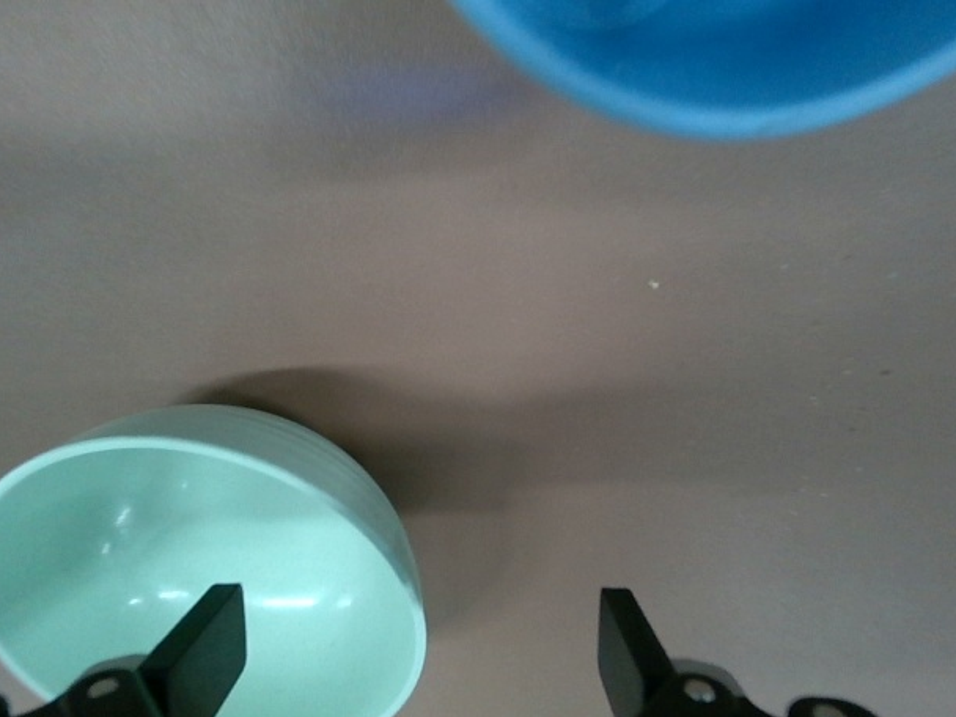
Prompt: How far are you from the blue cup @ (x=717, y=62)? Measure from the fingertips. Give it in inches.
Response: 5.6 in

